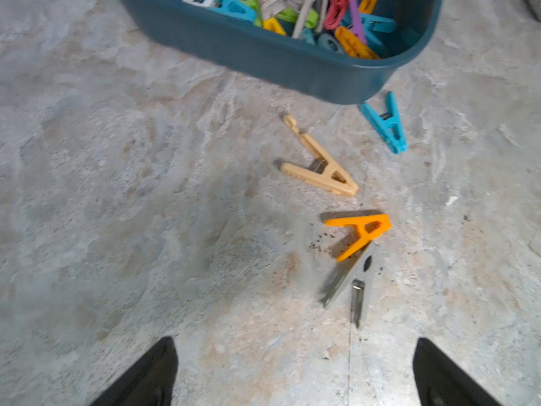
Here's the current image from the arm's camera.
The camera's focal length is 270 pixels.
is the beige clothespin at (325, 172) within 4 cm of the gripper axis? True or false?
true
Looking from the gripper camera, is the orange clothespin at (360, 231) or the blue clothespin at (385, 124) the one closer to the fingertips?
the orange clothespin
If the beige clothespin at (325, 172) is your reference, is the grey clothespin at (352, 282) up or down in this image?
down
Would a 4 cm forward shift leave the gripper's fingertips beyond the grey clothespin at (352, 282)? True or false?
false
